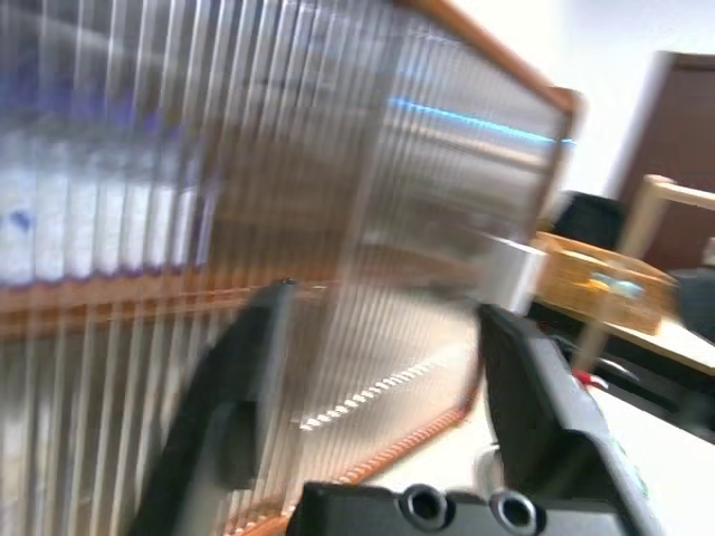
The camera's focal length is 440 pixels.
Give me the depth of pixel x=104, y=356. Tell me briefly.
It's 14.7 cm away.
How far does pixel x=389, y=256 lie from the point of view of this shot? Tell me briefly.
Estimated at 23.9 cm.
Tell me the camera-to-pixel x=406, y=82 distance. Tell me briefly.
Maybe 20.0 cm.
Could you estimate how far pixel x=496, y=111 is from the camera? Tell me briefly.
Roughly 26.5 cm from the viewpoint.
